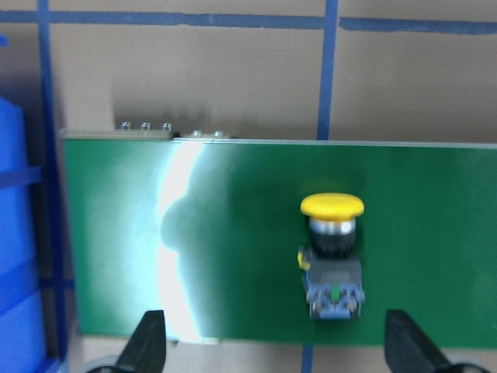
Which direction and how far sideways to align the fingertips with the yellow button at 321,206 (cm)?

Best guess: 3.4 centimeters right.

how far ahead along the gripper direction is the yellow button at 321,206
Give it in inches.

About 3.3 inches.

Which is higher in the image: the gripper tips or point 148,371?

In the image, the gripper tips appear higher than point 148,371.

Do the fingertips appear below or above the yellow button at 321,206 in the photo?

The fingertips appear below the yellow button at 321,206 in the photo.

